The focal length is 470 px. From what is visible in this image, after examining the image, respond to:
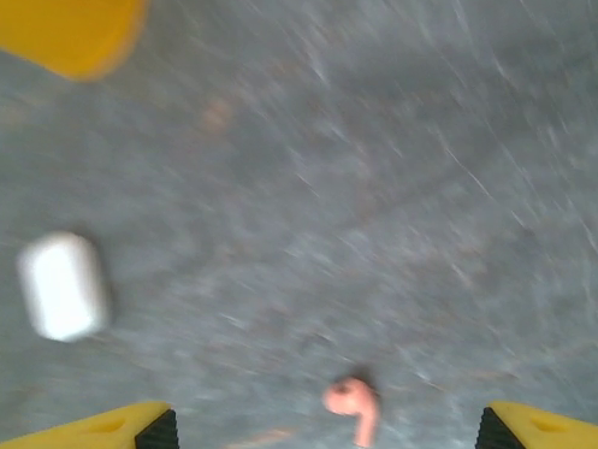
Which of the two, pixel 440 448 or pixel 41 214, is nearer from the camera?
pixel 440 448

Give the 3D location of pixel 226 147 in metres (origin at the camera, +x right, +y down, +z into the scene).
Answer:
(-0.038, -0.041, 0.254)

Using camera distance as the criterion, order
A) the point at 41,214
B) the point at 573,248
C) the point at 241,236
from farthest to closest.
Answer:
the point at 41,214, the point at 241,236, the point at 573,248

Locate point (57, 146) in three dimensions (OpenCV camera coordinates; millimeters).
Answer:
(-153, -49, 307)

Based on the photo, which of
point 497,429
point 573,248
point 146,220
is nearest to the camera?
point 497,429

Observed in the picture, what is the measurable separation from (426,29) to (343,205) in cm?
8.8

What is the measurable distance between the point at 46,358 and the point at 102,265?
2.99 inches

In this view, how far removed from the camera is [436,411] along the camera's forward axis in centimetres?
20.1

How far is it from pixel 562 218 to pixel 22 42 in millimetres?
278

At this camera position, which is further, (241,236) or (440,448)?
(241,236)

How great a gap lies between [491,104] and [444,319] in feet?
0.31

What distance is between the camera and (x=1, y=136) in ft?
1.08

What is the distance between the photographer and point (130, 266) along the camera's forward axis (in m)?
0.28

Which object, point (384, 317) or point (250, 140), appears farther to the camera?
point (250, 140)

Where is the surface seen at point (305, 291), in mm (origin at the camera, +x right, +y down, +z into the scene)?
(3, 33, 231)

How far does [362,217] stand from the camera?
8.70 inches

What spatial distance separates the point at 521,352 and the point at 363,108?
0.13 meters

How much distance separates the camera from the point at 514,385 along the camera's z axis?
0.19 m

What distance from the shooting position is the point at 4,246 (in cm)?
32.3

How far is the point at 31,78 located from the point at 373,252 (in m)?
0.26

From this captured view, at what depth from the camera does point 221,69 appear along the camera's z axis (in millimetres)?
258

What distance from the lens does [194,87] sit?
0.27m

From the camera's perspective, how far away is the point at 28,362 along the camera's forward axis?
308 mm
